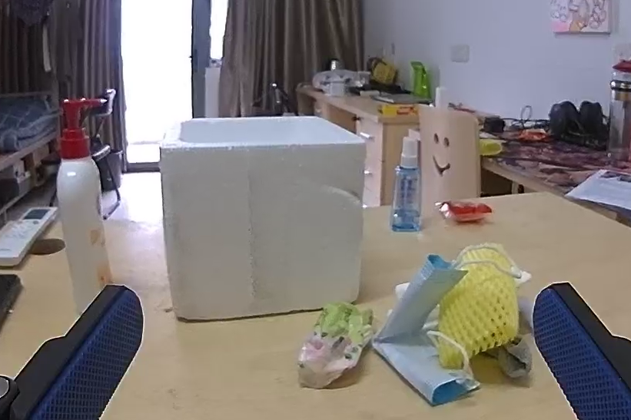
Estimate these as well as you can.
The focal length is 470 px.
Should someone behind the camera, looking the same way, grab the white remote @ <10, 246> with their right or left hand if they want to reach across their body?
a. left
b. right
Answer: b.
If an object sitting exactly at the photo's centre swapped places with the white remote @ <10, 246>, which way would the white remote @ <10, 246> move, left or right?
a. left
b. right
Answer: b.
